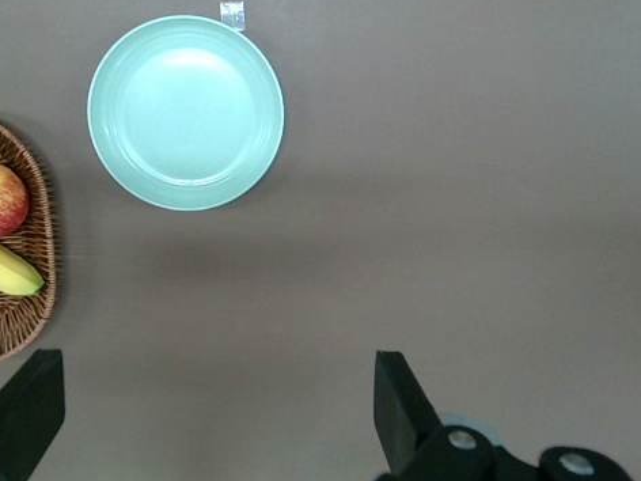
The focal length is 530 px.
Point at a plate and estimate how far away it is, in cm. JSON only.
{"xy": [185, 102], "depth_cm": 55.2}
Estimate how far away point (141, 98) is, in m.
0.55
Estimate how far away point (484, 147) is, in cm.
57.4
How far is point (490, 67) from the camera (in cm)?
56.0
